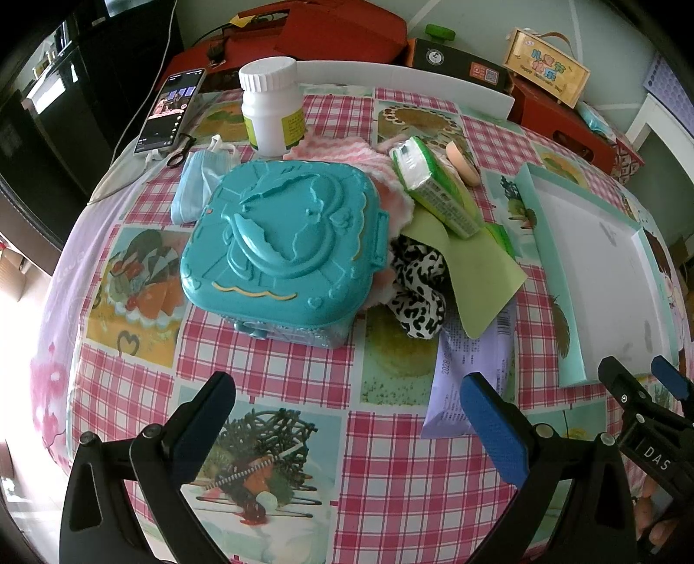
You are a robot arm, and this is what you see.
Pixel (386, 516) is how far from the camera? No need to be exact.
It's about 12 centimeters away.
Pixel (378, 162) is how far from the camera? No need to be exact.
It's about 14 centimeters away.
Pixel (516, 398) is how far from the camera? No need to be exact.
It's about 15 centimeters away.
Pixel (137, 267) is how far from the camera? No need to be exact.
It's about 18 centimeters away.
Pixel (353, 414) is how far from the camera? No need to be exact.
It's about 15 centimeters away.
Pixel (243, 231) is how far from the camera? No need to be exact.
It's about 9 centimeters away.
